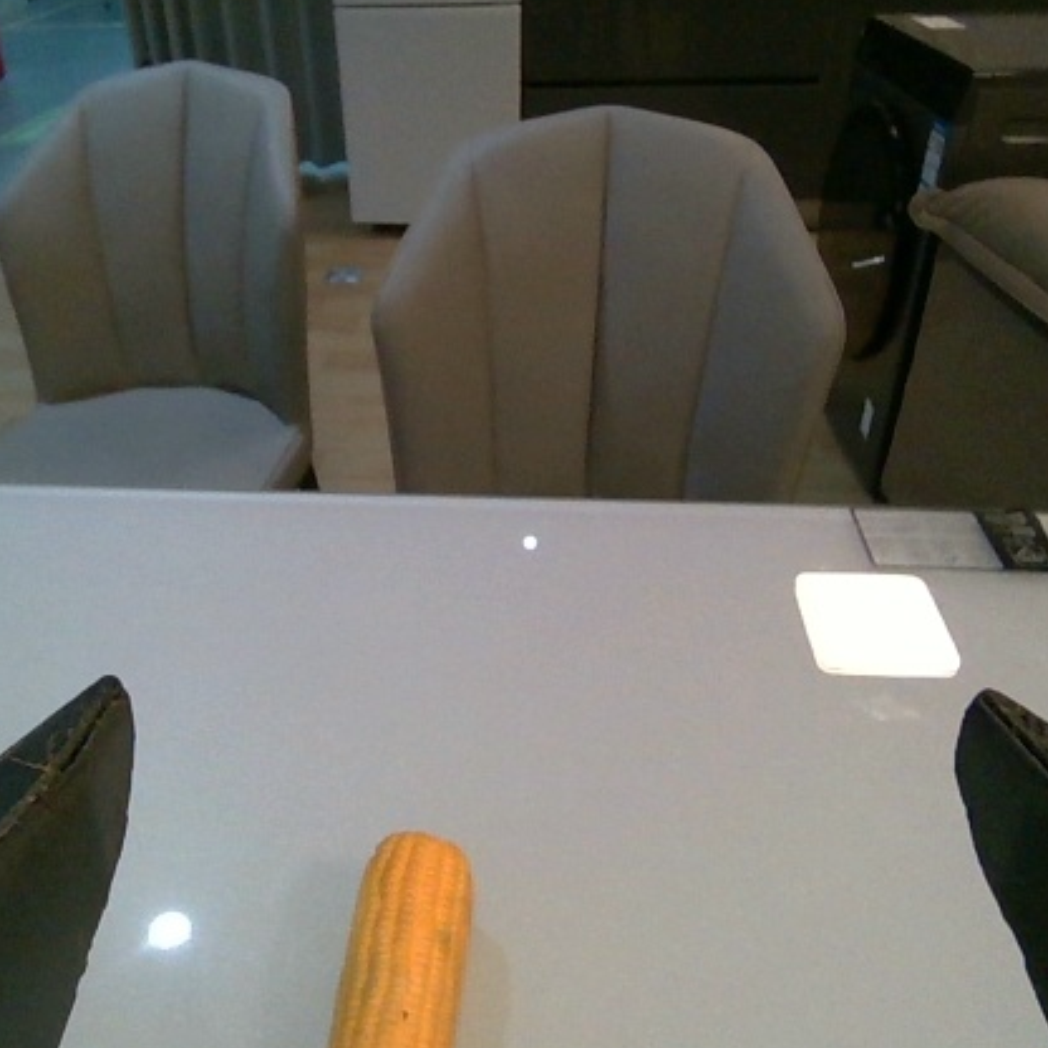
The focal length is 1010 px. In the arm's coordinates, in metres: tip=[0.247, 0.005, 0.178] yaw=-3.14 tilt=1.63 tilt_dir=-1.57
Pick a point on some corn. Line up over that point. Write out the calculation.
Corn: pixel (414, 910)
Where the gripper would land: below the picture
Offset right in the picture: about -0.037 m
Offset up in the picture: about 0.214 m
Picture right, in the arm's axes = (cos(yaw), sin(yaw)) = (cos(-3.14), sin(-3.14)) = (-1.000, -0.002)
Picture up, in the arm's axes = (-sin(yaw), cos(yaw)) = (0.002, -1.000)
Move = offset right * picture right + offset up * picture up = -0.037 * (-1.000, -0.002) + 0.214 * (0.002, -1.000) = (0.037, -0.214) m
Target = tip + move = (0.247, 0.005) + (0.037, -0.214) = (0.284, -0.209) m
Length of the move = sqrt(0.037^2 + (-0.214)^2) = 0.217 m
Lined up before the move (within 0.02 m)? 0.217 >= 0.02, so no
